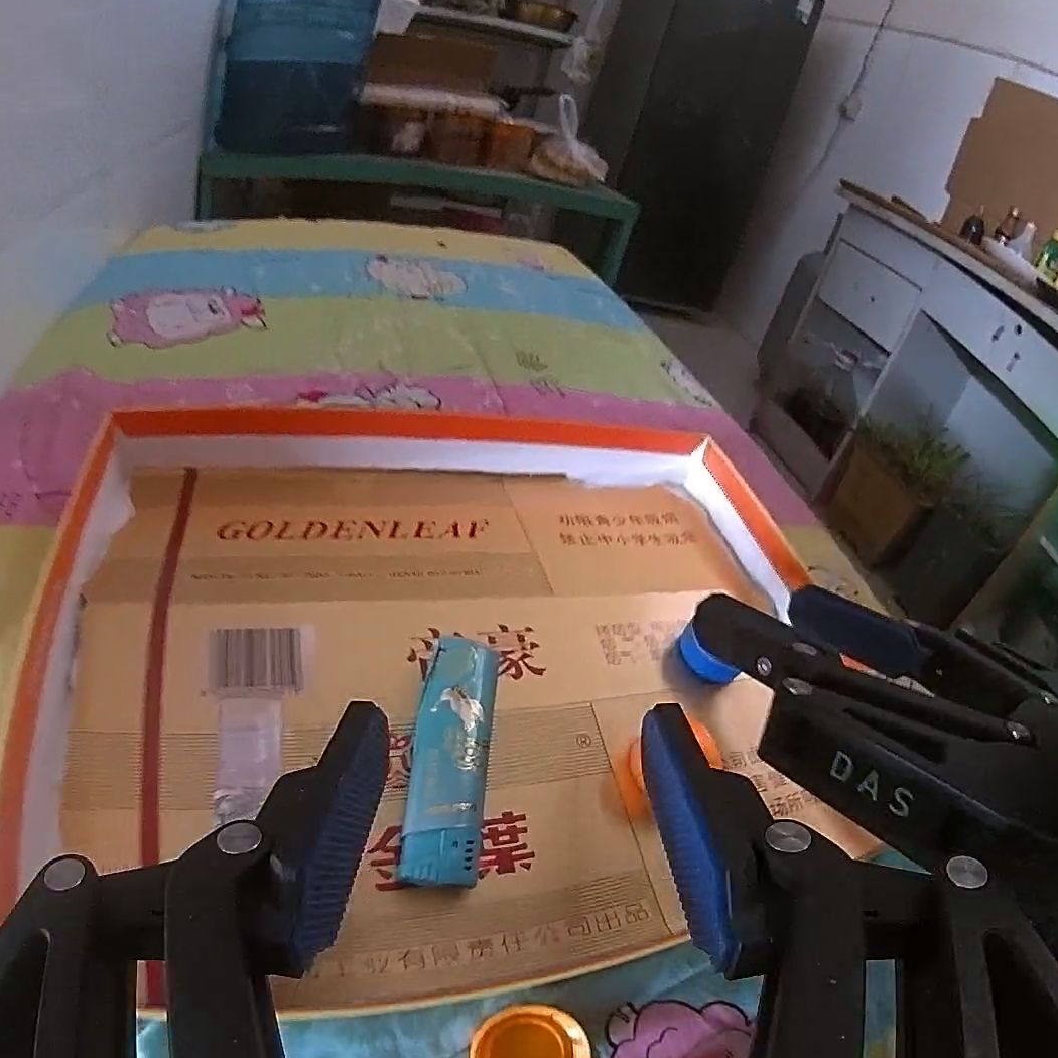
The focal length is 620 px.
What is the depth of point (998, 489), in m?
1.138
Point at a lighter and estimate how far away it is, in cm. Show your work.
Pixel: (448, 768)
Opposite edges: (409, 758), (488, 766)
Apparent span = √((488 - 409)² + (766 - 758)²) = 79 px
Real span ≈ 2.3 cm
Depth = focal length × real span / apparent span = 620 × 2.3 / 79 = 18.1 cm
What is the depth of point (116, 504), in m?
0.222
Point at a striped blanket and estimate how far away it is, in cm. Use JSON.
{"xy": [331, 340], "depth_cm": 37.4}
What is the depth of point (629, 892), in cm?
16.9
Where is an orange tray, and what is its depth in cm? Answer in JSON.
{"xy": [28, 672], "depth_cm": 13.8}
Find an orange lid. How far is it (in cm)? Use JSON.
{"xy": [529, 1057], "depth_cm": 12.3}
